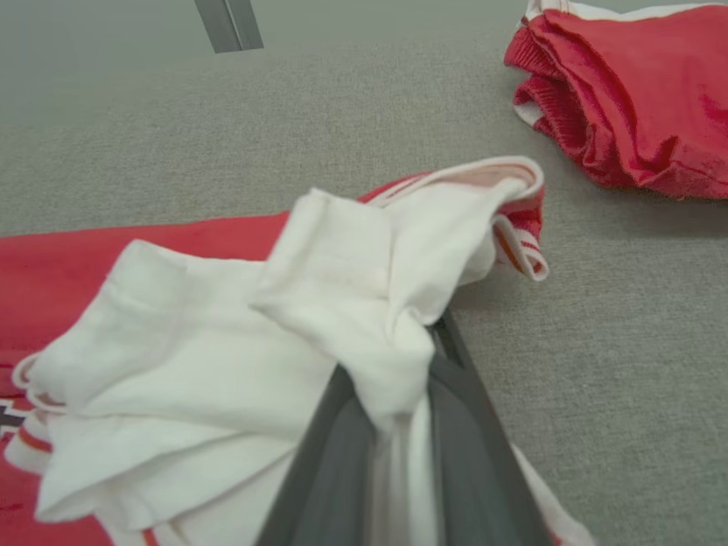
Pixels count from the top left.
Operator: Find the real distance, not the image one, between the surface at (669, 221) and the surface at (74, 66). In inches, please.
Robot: Around 31.9 inches.
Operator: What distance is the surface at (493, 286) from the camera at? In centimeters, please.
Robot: Roughly 17.2 centimeters.
